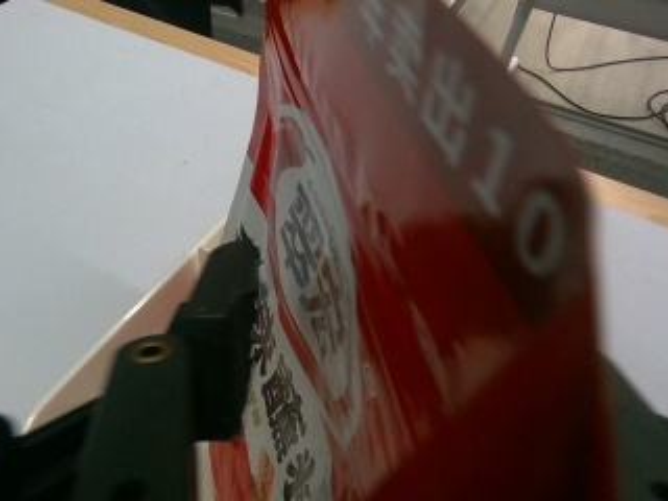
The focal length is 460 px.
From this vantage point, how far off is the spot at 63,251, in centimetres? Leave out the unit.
28.6

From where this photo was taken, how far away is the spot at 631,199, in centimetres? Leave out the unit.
38.4

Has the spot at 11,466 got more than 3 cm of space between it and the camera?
yes

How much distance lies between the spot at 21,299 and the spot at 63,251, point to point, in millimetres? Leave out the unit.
40

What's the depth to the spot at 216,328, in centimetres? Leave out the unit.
8.0

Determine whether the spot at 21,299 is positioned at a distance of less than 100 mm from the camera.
no

